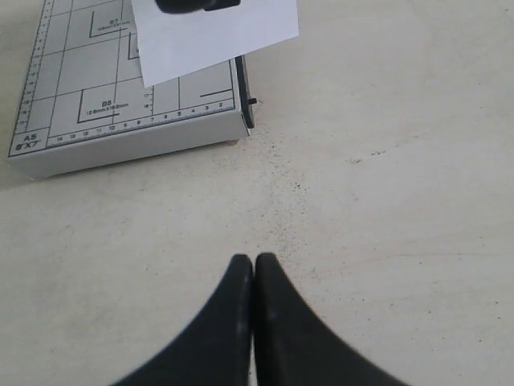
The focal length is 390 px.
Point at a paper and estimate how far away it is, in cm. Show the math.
Pixel: (179, 44)
Edges: (138, 43), (297, 21)
Apparent span = √((297 - 138)² + (43 - 21)²) = 161 px
True span ≈ 12.9 cm
Depth = focal length × true span / apparent span = 390 × 12.9 / 161 = 31.2 cm
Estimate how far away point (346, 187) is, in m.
0.269
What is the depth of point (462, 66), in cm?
29.6
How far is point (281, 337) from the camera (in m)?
0.074
